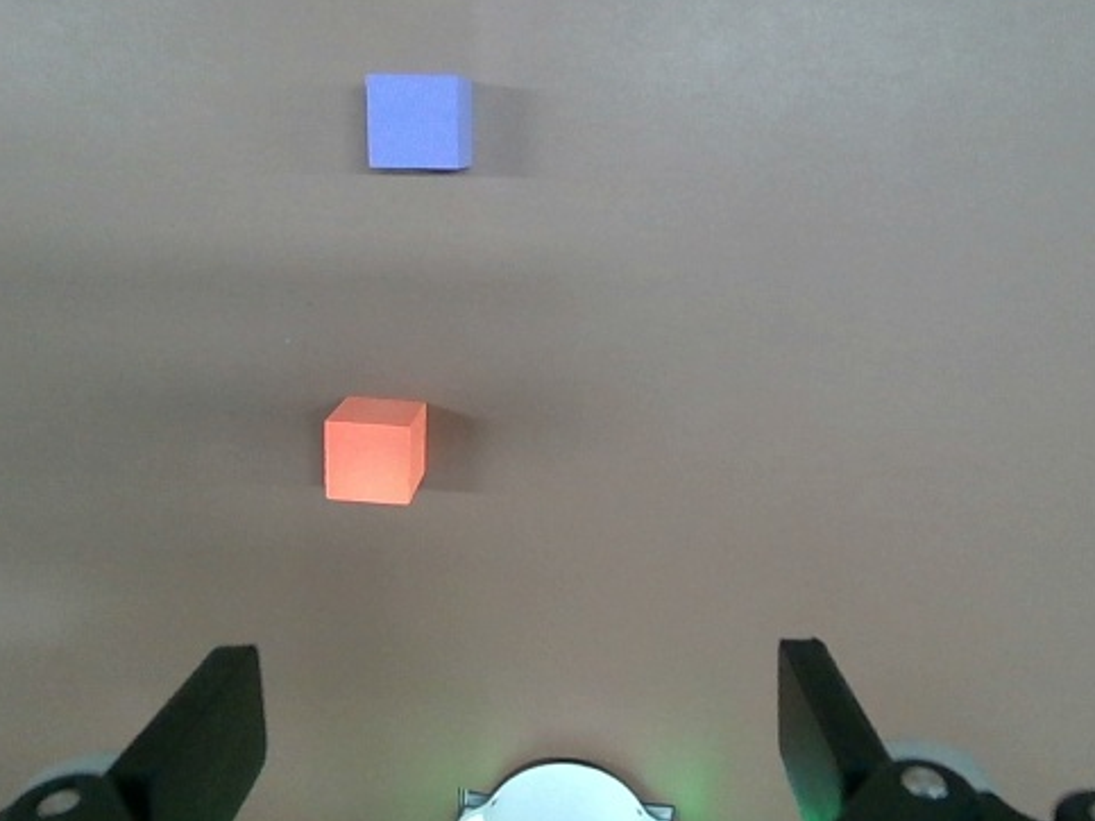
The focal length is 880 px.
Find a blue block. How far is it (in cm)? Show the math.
Position in the image: (420, 112)
Opposite edges: (368, 121), (470, 121)
Size in the image = 470 - 368 = 102 px
Physical size ≈ 6.6 cm
Distance from the camera = focal length × physical size / size in the image = 880 × 6.6 / 102 = 56.9 cm
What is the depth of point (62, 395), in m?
0.69
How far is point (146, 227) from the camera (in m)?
0.66
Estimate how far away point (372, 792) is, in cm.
76.5
